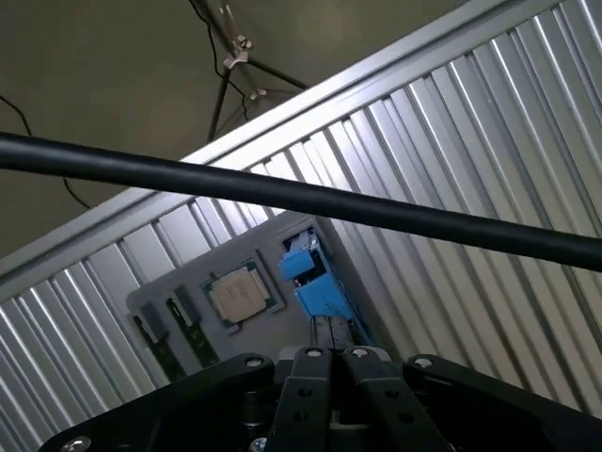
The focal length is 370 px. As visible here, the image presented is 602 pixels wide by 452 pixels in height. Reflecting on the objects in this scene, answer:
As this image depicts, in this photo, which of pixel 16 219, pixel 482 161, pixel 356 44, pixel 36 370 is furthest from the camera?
pixel 16 219

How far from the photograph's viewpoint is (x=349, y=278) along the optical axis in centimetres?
34.2

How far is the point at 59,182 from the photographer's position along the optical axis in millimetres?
1190

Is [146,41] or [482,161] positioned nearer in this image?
[482,161]

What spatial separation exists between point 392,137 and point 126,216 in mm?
257

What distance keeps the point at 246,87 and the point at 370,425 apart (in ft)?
3.552

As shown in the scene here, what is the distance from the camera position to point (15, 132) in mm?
1185

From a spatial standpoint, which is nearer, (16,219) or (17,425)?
(17,425)

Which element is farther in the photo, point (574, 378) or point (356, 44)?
point (356, 44)

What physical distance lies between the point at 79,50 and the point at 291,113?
1.169 m

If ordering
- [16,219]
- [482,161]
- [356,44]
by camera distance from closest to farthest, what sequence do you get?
[482,161] → [356,44] → [16,219]

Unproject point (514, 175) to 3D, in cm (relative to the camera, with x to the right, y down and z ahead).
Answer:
(19.3, -4.9, 33.2)

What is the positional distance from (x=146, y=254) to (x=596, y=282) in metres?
0.421

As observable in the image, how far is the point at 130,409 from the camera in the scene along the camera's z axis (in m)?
0.083

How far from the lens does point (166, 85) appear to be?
114.9cm

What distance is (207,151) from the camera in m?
0.338

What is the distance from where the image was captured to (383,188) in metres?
0.337

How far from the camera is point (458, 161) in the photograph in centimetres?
33.2

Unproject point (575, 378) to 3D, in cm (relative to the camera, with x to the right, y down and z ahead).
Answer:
(26.3, 14.1, 35.0)

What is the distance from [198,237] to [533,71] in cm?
33.7

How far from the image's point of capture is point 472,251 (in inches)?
13.37

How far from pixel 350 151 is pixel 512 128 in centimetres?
14.6

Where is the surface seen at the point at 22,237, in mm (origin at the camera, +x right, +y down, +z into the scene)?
(-925, 26, 1214)
